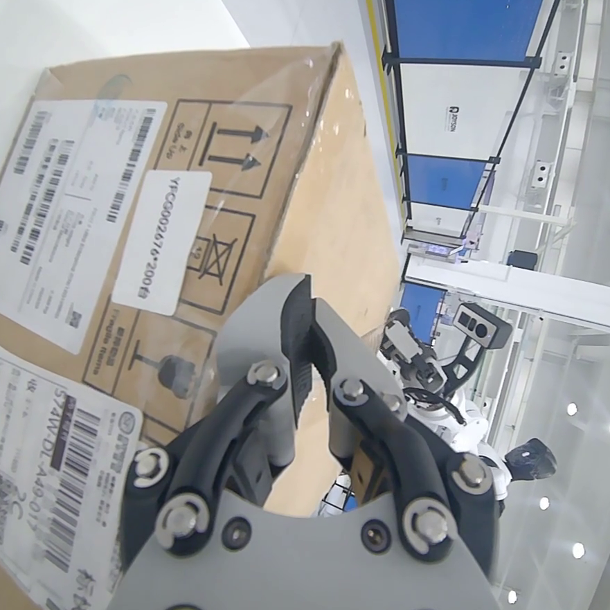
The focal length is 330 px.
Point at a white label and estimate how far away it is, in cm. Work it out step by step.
Position in the image: (52, 229)
Edge pixels: (19, 323), (98, 101)
Size in pixels = sqrt((98 - 19)^2 + (323 - 101)^2) = 236 px
Physical size: about 9.9 cm
Depth = focal length * physical size / size in pixels = 330 * 9.9 / 236 = 13.8 cm
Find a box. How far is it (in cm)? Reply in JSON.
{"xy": [157, 186], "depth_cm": 11.8}
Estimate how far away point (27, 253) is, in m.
0.135
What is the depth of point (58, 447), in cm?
10.8
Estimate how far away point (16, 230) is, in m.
0.140
